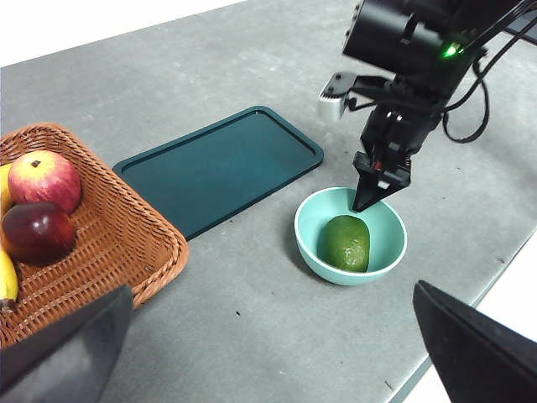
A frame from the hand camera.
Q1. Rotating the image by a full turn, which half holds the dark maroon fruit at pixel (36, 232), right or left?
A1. left

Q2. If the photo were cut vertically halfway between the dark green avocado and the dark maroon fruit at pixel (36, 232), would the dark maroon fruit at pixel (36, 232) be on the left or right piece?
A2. left

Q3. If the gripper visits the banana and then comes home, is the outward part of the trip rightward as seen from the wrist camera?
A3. no

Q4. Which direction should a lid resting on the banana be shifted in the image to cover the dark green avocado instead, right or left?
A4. right

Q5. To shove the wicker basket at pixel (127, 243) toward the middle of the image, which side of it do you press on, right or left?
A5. left

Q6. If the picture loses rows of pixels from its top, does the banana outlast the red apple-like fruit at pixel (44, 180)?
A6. yes

